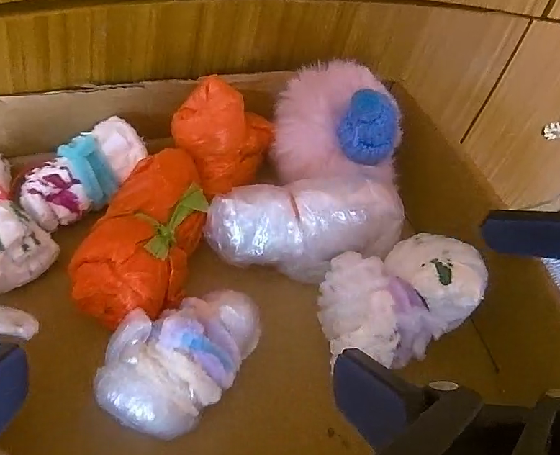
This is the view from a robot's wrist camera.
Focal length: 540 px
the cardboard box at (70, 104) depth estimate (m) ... 0.211
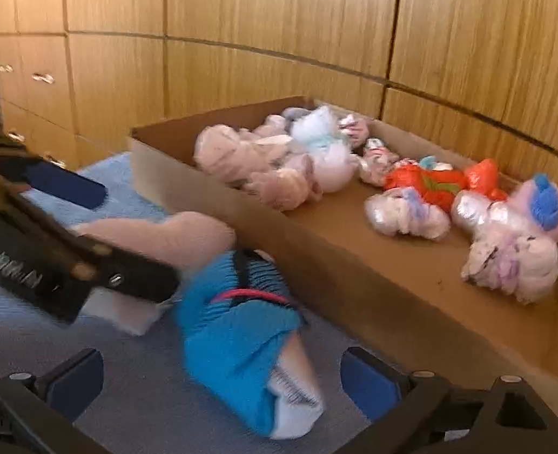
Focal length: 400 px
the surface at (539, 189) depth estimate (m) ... 0.247
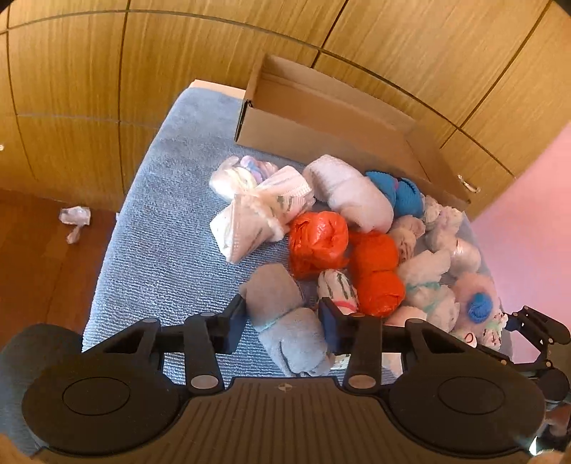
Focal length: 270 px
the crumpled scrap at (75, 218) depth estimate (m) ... 0.635
